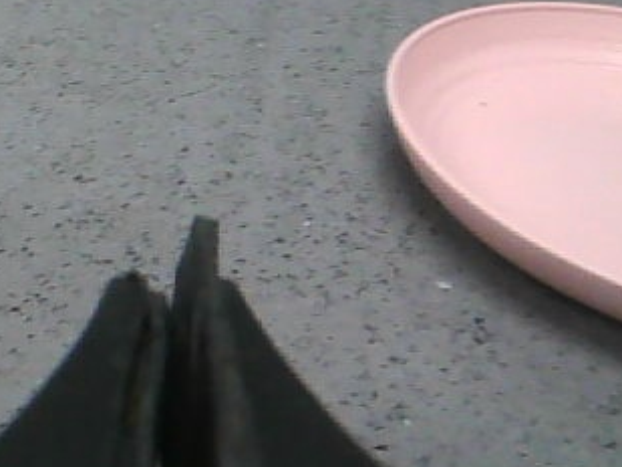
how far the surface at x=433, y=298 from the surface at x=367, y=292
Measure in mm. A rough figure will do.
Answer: 19 millimetres
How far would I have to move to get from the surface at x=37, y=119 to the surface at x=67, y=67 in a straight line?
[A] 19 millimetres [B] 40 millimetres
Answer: B
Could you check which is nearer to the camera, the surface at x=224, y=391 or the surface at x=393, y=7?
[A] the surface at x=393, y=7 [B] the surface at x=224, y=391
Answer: B
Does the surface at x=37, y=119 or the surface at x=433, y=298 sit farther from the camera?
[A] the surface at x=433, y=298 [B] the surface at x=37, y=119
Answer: B
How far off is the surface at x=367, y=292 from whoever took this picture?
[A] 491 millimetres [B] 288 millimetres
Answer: B
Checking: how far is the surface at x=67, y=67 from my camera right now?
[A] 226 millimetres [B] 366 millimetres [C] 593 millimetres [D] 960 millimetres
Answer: B
